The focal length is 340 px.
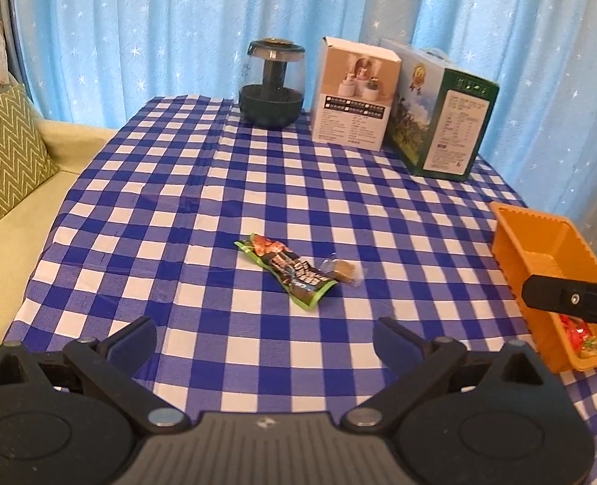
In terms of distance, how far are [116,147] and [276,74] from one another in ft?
1.044

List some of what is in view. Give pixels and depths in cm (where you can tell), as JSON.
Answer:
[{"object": "orange bin", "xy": [541, 262], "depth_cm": 45.5}, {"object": "white box", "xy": [353, 93], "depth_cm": 55.2}, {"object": "dark glass jar", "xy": [273, 86]}, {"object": "green snack packet", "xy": [285, 275], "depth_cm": 34.1}, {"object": "small wrapped brown candy", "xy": [340, 270], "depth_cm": 36.4}, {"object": "green box", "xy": [440, 110], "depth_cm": 49.1}]

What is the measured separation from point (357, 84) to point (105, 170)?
0.437 meters

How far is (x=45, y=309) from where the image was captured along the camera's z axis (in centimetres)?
25.9

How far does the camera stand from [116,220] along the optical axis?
0.372 m

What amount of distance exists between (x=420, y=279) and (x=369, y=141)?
0.324 metres

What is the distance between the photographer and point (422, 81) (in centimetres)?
50.8

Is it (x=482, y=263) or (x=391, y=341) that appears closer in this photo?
(x=391, y=341)

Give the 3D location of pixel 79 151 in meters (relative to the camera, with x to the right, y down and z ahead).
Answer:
(-0.726, -0.307, 0.933)

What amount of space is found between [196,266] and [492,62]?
83.3 centimetres

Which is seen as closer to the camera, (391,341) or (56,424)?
(56,424)

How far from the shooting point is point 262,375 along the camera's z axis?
27.0 centimetres

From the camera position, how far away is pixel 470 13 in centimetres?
59.9

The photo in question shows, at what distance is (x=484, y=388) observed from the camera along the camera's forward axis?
66 millimetres

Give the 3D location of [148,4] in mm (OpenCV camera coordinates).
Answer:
(-407, -680, 714)

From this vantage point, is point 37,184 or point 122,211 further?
point 37,184

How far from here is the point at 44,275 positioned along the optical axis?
28.5cm

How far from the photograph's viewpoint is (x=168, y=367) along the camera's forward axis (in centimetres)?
25.6
